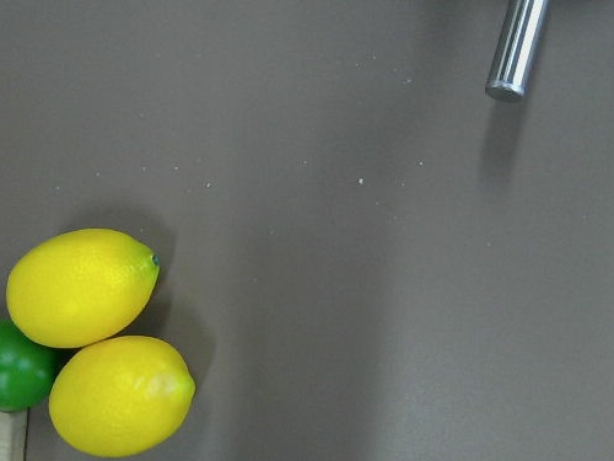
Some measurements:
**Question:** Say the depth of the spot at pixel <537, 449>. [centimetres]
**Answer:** 32.3 cm

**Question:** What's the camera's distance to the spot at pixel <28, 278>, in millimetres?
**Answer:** 328 mm

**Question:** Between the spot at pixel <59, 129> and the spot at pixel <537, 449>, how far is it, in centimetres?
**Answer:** 35.9 cm

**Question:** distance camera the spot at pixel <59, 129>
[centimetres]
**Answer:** 38.7 cm

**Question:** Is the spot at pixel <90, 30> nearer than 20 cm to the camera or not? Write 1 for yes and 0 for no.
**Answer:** 0

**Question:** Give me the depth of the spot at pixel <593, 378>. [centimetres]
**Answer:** 31.5 cm

